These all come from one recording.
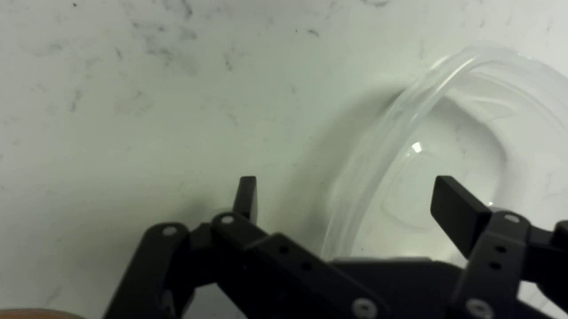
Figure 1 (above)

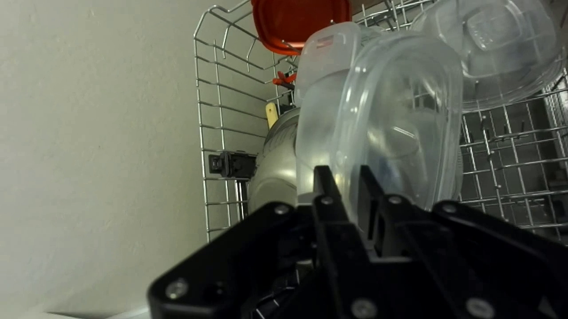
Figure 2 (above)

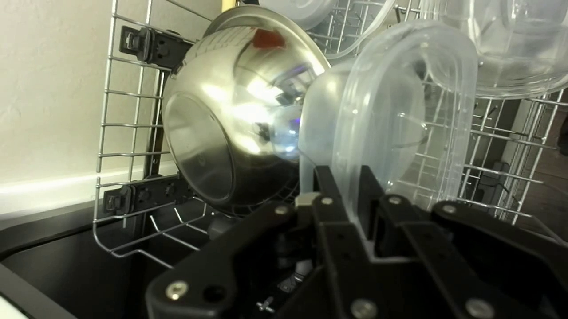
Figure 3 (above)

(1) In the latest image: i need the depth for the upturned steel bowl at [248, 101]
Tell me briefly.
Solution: 31.9 centimeters.
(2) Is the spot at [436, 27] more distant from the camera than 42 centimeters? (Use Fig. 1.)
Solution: No.
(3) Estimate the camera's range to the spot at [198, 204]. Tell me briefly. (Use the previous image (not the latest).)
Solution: About 62.9 centimeters.
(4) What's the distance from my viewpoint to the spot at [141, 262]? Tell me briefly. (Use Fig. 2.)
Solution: 53.1 centimeters from the camera.
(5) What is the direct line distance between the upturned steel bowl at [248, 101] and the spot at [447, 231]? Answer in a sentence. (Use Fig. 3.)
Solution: That's roughly 24.8 centimeters.
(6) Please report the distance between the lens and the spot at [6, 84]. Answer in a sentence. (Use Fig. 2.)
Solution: I'd say 42.5 centimeters.
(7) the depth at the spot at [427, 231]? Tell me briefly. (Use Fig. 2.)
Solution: 10.0 centimeters.
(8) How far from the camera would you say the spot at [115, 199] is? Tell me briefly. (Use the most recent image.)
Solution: 43.0 centimeters or so.
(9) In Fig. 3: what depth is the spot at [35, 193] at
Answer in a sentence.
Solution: The depth is 43.1 centimeters.
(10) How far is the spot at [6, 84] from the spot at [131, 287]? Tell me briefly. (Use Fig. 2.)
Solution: Approximately 33.4 centimeters.
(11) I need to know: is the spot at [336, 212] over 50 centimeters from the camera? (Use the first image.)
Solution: No.
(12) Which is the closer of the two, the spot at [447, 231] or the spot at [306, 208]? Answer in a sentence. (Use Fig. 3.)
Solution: The spot at [447, 231] is nearer.
